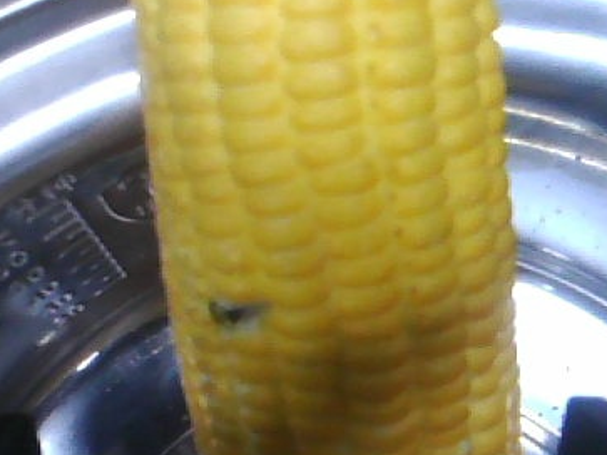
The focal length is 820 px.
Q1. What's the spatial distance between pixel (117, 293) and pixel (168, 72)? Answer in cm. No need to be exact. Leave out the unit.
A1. 8

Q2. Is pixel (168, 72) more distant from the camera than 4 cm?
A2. Yep

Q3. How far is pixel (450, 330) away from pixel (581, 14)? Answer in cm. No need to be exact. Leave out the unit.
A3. 6

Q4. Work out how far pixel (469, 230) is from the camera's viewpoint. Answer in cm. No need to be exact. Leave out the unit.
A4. 10

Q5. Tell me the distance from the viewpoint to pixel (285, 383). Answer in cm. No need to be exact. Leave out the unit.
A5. 10

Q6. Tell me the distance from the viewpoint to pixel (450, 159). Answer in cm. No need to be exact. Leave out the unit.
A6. 9

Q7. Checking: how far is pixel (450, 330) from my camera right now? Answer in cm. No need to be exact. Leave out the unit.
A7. 10

